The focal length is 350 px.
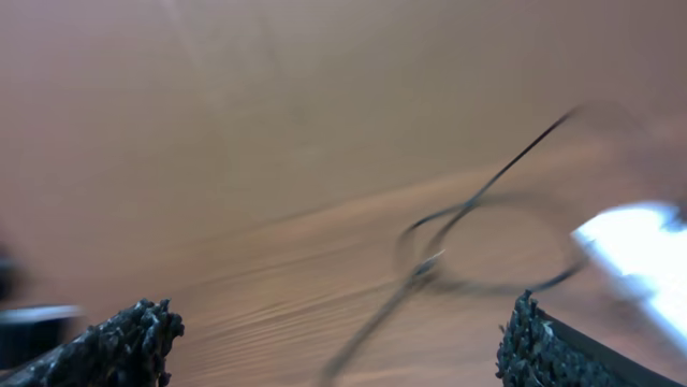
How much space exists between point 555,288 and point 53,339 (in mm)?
438

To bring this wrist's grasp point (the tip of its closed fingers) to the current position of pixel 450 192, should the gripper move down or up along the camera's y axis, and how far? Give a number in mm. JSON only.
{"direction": "up", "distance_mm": 34}

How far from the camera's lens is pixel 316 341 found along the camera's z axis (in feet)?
1.202

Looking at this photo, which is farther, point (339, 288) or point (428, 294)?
point (339, 288)

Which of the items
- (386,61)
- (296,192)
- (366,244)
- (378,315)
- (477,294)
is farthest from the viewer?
(296,192)

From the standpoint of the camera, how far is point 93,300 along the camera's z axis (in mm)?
689

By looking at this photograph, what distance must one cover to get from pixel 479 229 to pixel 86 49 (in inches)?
28.43

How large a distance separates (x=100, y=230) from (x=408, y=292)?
750mm

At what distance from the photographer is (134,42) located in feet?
1.970

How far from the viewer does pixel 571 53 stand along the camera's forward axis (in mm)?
508

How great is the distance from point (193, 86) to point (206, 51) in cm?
6.8

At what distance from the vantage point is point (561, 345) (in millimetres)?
72

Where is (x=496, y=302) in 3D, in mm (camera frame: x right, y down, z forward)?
(145, 103, 322)

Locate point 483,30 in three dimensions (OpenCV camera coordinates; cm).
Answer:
(21.2, -23.9, 51.3)

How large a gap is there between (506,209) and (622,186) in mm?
126

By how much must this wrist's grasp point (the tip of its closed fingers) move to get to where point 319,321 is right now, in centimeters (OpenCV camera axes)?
(-2.3, 11.0, 29.5)

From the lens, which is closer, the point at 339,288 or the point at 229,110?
the point at 339,288

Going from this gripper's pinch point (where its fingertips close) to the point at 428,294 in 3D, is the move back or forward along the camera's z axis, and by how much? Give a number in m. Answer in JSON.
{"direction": "forward", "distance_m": 0.271}

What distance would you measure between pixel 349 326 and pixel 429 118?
0.365 metres

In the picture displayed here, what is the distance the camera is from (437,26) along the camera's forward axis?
52.1cm

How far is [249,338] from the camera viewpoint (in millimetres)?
410

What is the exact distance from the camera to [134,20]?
1.921 feet

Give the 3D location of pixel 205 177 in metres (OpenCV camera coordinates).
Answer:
(-0.269, -0.028, 0.692)

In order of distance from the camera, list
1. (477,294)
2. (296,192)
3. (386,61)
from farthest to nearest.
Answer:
(296,192), (386,61), (477,294)

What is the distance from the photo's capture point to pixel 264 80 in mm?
595

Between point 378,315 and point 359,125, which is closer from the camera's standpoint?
point 378,315

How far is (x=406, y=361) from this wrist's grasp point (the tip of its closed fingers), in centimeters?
24.4
